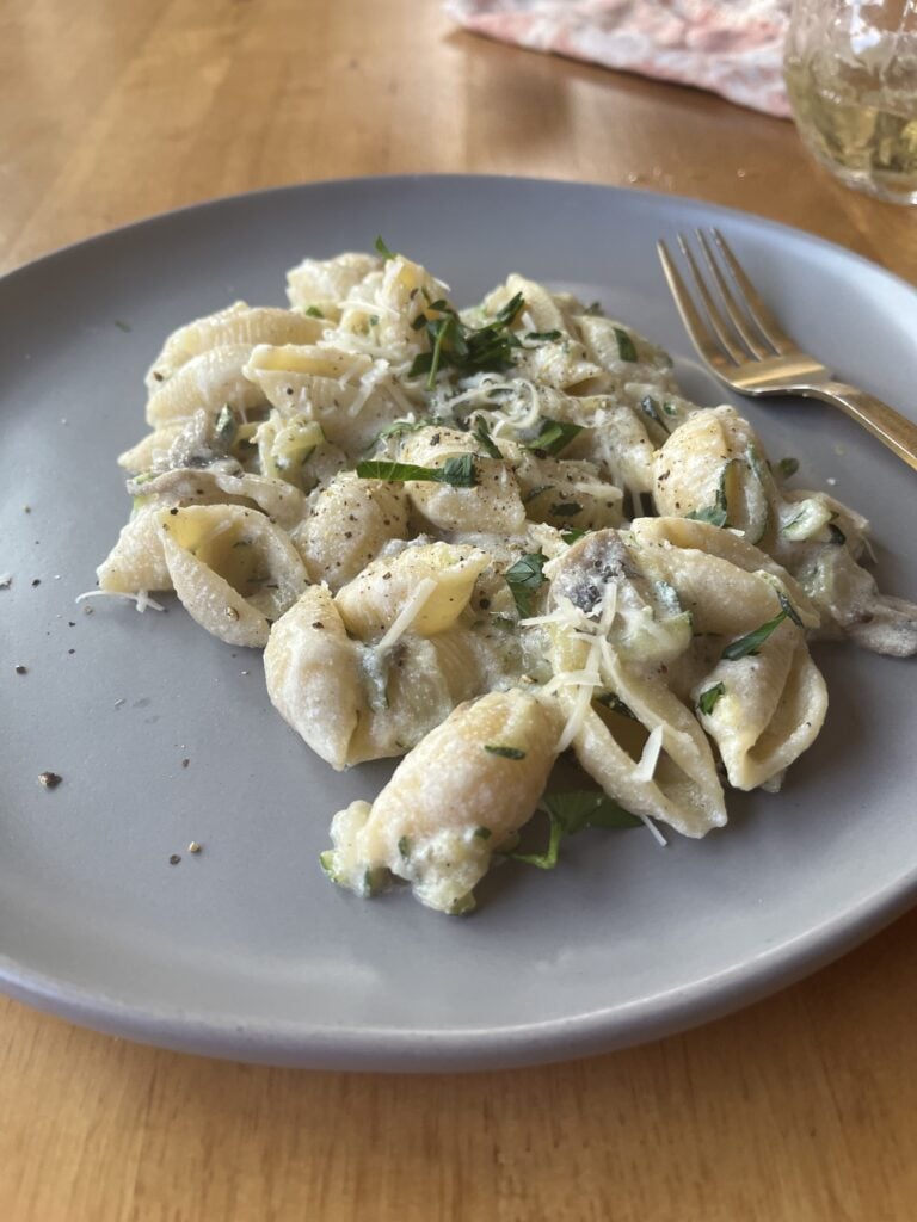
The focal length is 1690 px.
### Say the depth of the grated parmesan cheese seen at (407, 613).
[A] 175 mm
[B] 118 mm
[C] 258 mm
[C] 258 mm

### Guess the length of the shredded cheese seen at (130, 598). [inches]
0.6 in

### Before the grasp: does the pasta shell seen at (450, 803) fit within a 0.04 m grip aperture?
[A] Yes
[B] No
[A] Yes

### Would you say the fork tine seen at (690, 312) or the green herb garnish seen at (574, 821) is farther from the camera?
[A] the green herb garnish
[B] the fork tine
[B] the fork tine

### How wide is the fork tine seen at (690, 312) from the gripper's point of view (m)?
0.004 m

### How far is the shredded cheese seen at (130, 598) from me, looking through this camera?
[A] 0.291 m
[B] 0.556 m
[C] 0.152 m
[A] 0.291 m

